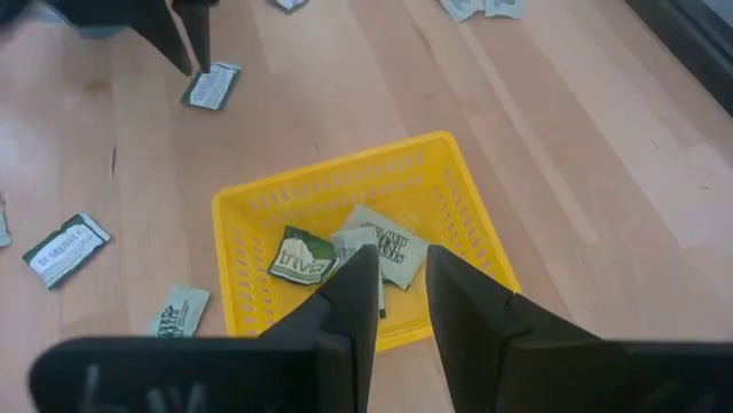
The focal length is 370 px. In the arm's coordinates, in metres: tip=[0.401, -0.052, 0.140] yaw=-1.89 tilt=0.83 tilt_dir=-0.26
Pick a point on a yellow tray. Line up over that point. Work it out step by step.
Yellow tray: at (406, 178)
Going straight down, the gripper lands at: (398, 331)
Gap right in the picture ≈ 0.008 m
Gap up in the picture ≈ 0.099 m
Picture right, in the arm's axes = (cos(yaw), sin(yaw)) = (cos(-1.89), sin(-1.89)) = (-0.314, -0.949)
Picture up, in the arm's axes = (-sin(yaw), cos(yaw)) = (0.949, -0.314)
Move = gap right × picture right + gap up × picture up = 0.008 × (-0.314, -0.949) + 0.099 × (0.949, -0.314) = (0.091, -0.039) m
Goal = tip + move = (0.401, -0.052) + (0.091, -0.039) = (0.492, -0.091) m
Length of the move = √(0.091² + (-0.039)²) = 0.099 m
Lined up before the move (within 0.02 m)? 0.099 ≥ 0.02, so no
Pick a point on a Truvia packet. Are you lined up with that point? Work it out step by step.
Truvia packet: at (60, 256)
Going straight down, the gripper lands at: (398, 331)
Gap right in the picture ≈ -0.248 m
Gap up in the picture ≈ 0.056 m
Picture right, in the arm's axes = (cos(yaw), sin(yaw)) = (cos(-1.89), sin(-1.89)) = (-0.314, -0.949)
Picture up, in the arm's axes = (-sin(yaw), cos(yaw)) = (0.949, -0.314)
Move = gap right × picture right + gap up × picture up = -0.248 × (-0.314, -0.949) + 0.056 × (0.949, -0.314) = (0.131, 0.218) m
Goal = tip + move = (0.401, -0.052) + (0.131, 0.218) = (0.532, 0.166) m
Length of the move = √(0.131² + 0.218²) = 0.254 m
Lined up (within 0.02 m)? 0.254 ≥ 0.02, so no
